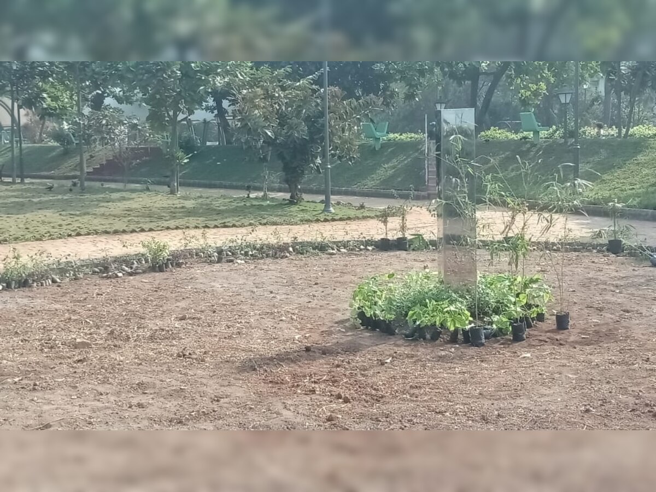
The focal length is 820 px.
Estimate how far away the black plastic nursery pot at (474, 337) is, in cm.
561.7
